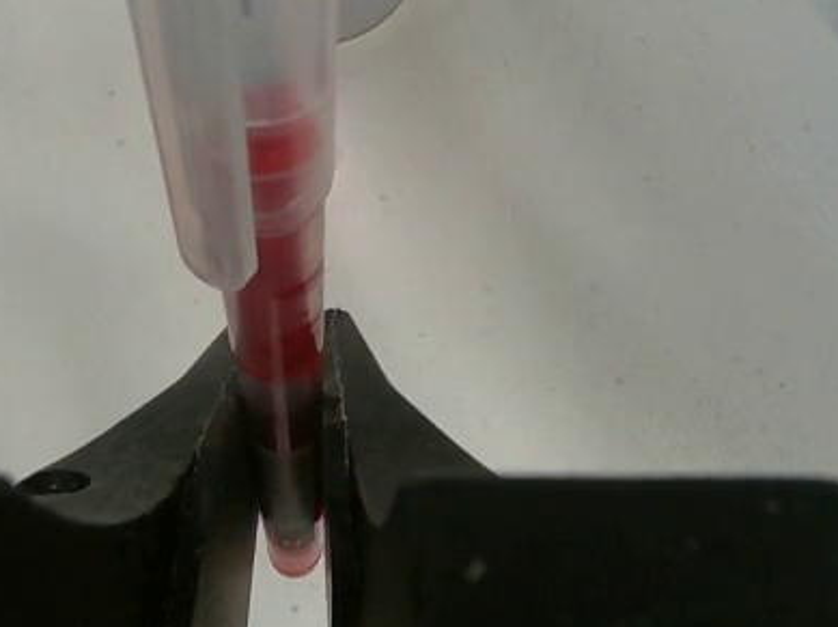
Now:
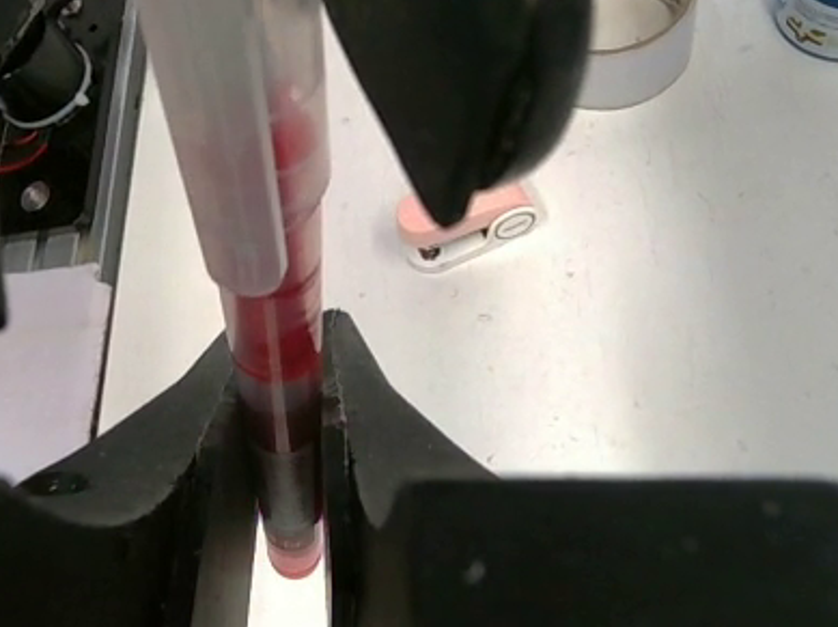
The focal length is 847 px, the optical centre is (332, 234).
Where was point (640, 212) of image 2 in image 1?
[424, 114]
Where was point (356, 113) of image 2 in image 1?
[129, 130]
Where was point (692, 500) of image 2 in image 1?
on the gripper
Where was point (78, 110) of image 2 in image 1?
out of view
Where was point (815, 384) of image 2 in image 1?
[634, 202]
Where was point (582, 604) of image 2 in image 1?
on the gripper
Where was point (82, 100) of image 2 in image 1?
out of view
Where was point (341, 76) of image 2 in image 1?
[102, 104]
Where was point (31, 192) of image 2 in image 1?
out of view
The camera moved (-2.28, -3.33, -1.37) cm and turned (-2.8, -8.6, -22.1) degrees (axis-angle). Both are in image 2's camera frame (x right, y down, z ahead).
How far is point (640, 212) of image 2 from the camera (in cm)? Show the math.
Same point in image 1: (424, 114)
Lens distortion: small
Corrected for the turn = (424, 114) rotated by (2.8, 8.6, 22.1) degrees = (602, 138)
Shift in y = 138 - 212 = -74 px
Pixels from centre = 138 - 234 = -96 px
Depth = (focal length * move down - pixels from centre * move ahead) / shift = (847 * (-3.33) - (-96) * (-1.37)) / (-74) = (-2820.51 - 131.52) / (-74) = -2952.03 / (-74) = 39.9 cm
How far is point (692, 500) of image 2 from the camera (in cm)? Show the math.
Same point in image 1: it moves with the camera, so can't triangulate
Depth ~ 3.4 cm
